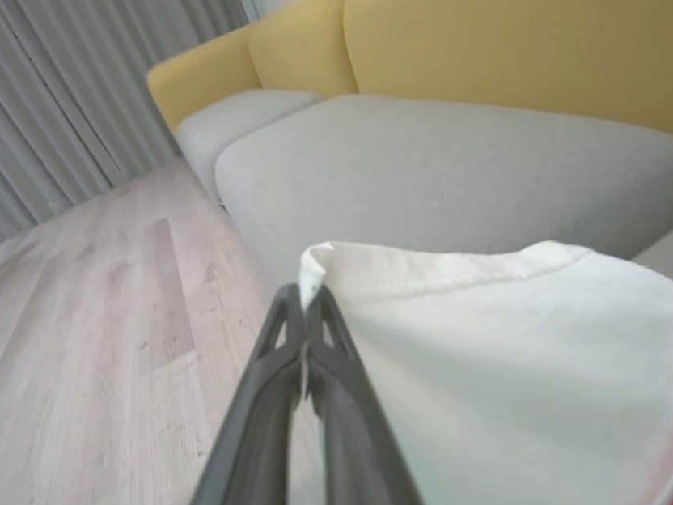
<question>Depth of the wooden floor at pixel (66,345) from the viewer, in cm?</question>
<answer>Close to 123.8 cm.</answer>
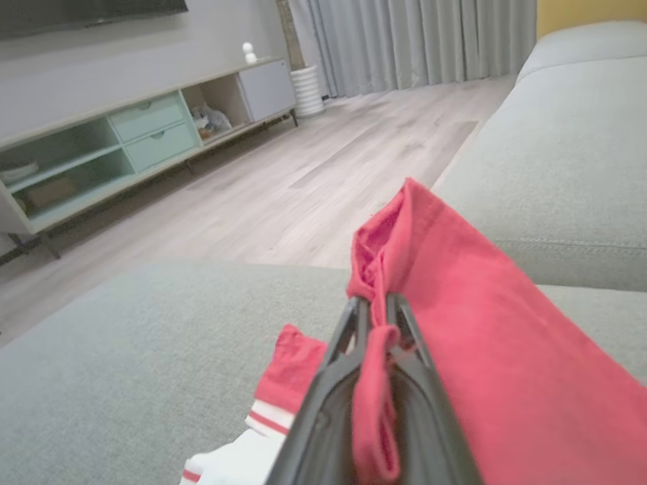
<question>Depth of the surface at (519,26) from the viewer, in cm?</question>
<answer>Close to 284.7 cm.</answer>
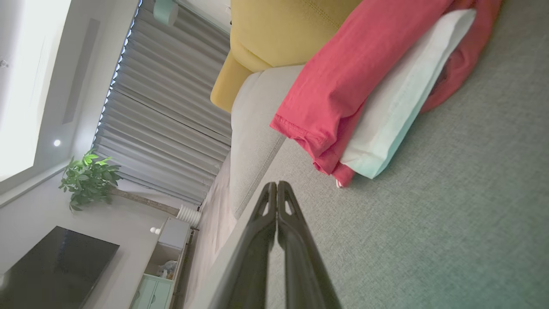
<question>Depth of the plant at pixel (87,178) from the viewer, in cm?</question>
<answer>Close to 270.9 cm.</answer>
